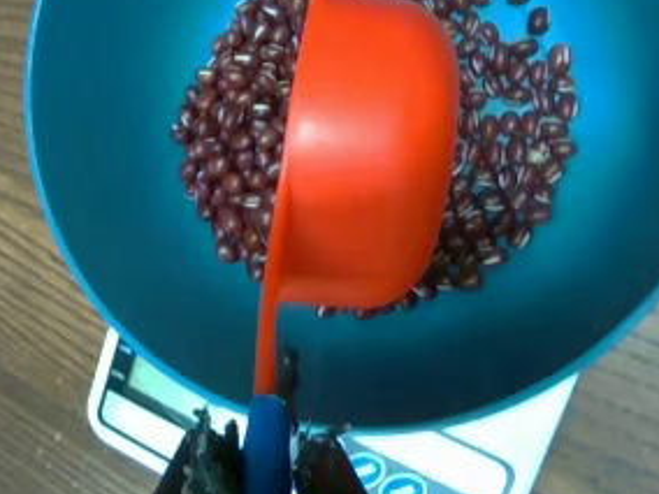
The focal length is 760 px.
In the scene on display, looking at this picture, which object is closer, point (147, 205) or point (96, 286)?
point (96, 286)

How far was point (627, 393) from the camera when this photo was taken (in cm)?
24.5

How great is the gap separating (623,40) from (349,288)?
0.107 m

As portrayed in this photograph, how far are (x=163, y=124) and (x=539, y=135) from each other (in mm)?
112

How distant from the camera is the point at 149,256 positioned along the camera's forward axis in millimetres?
207

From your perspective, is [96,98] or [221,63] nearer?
[96,98]

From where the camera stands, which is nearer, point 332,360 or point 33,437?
point 332,360

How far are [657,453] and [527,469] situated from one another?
0.044m

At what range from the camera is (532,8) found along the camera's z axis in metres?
0.213

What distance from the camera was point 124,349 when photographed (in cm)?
27.3

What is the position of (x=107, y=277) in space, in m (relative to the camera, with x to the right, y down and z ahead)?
(-0.057, 0.008, 0.190)

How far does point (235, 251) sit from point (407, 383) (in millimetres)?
69

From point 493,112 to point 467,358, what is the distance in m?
0.070

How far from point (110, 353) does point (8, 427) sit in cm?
7.1

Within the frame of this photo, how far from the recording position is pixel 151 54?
22.5 centimetres

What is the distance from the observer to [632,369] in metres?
0.245

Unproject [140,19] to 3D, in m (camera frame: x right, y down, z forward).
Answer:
(-0.056, -0.067, 0.216)

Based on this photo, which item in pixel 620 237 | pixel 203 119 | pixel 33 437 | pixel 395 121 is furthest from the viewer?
pixel 33 437

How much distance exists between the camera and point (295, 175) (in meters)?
0.137

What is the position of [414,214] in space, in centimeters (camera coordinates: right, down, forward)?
(1.6, -0.6, 14.4)

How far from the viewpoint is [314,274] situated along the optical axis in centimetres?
14.6

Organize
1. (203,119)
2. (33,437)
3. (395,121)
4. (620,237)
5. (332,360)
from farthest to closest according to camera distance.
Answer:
(33,437) → (203,119) → (332,360) → (620,237) → (395,121)

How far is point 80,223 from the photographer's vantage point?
19.2 cm
